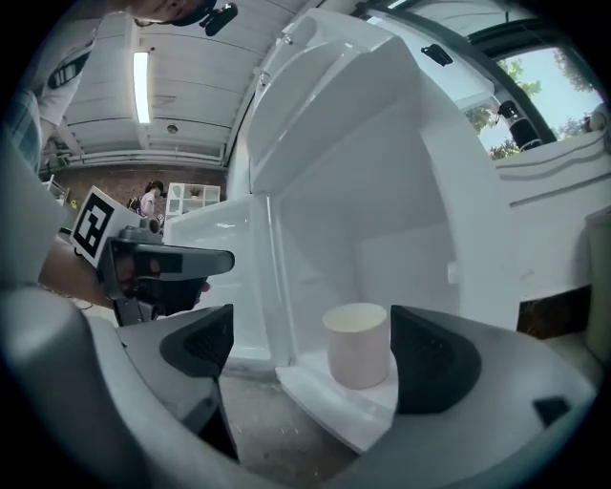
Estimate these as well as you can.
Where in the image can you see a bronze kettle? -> Bronze kettle not found.
Give the pixel coordinates of the cream paper cup. -> (356,342)
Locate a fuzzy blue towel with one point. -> Not in view.
